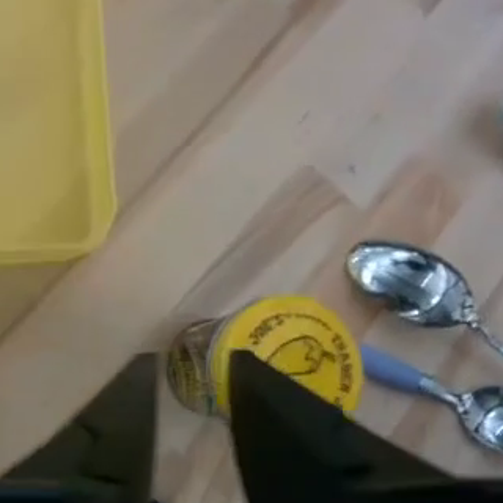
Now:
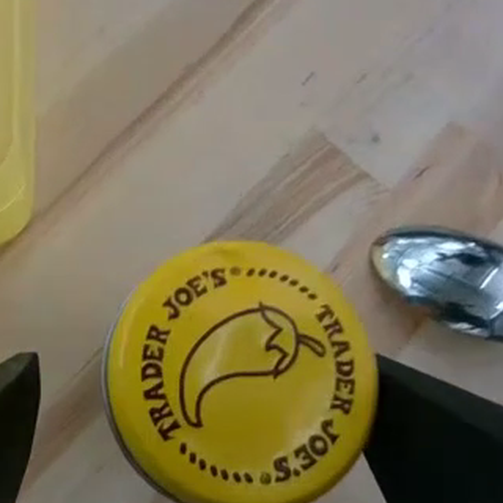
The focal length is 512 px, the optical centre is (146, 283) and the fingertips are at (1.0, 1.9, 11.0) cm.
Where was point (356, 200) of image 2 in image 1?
[336, 217]
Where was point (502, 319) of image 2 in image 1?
[435, 310]
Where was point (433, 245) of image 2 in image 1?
[388, 253]
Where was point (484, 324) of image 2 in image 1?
[423, 313]
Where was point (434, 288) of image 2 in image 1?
[388, 285]
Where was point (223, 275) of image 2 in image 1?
[282, 318]
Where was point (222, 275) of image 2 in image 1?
[281, 318]
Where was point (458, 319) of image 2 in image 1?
[404, 309]
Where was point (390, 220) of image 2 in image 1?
[360, 233]
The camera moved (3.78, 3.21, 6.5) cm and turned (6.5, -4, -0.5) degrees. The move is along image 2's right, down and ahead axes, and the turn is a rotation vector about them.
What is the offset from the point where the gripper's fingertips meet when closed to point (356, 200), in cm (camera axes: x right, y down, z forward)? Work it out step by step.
In image 1: (336, 217)
Lens distortion: small
Without the rotation = (336, 217) rotated by (-6.5, 4, 0.5) degrees = (376, 276)
Parallax in y = 276 − 200 = 76 px
Pixels from centre = 276 − 283 = -7 px
Depth = (focal length × move down − pixels from centre × move ahead) / parallax = (512 × 3.21 − (-7) × 6.5) / 76 = (1643.52 − (-45.5)) / 76 = 1689.02 / 76 = 22.2 cm
Right of the camera = (x − centre x) × depth / focal length = (356 − 146) × 22.2 / 512 = 9.1 cm
Down from the camera = (y − centre y) × depth / focal length = (200 − 283) × 22.2 / 512 = -3.6 cm
From the fingertips = (right, down, depth) − fingertips = (9.1, -3.6, 22.2) − (1.0, 1.9, 11.0) = (8.1, -5.5, 11.2) cm
Would closing now pinch that exact spot? no
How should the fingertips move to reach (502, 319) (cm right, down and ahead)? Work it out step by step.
In image 1: (435, 310)
Lens distortion: small
Without the rotation = (435, 310) rotated by (-6.5, 4, 0.5) degrees = (488, 374)
Parallax in y = 374 − 319 = 55 px
Pixels from centre = 374 − 283 = 91 px
Depth = (focal length × move down − pixels from centre × move ahead) / parallax = (512 × 3.21 − 91 × 6.5) / 55 = (1643.52 − 591.5) / 55 = 1052.02 / 55 = 19.1 cm
Right of the camera ≈ 13.5 cm
Down from the camera ≈ 1.4 cm
From the fingertips = (right, down, depth) − fingertips = (13.5, 1.4, 19.1) − (1.0, 1.9, 11.0) = (12.5, -0.5, 8.1) cm
Would closing now pinch that exact spot? no
